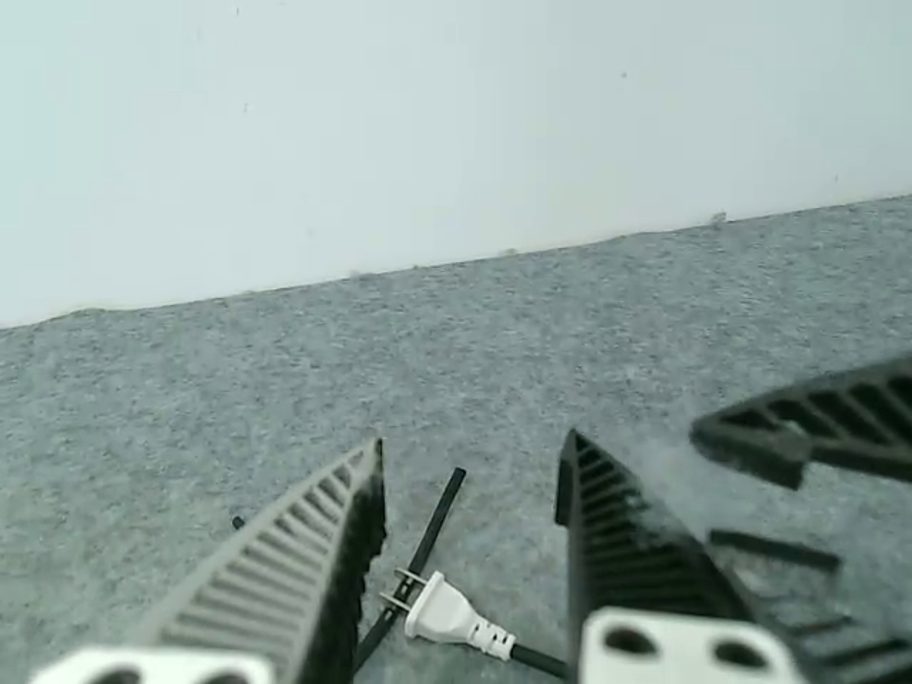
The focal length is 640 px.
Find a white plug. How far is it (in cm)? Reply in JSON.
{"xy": [442, 616], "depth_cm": 23.8}
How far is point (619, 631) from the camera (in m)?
0.08
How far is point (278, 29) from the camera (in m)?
0.38
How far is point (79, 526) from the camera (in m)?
0.28
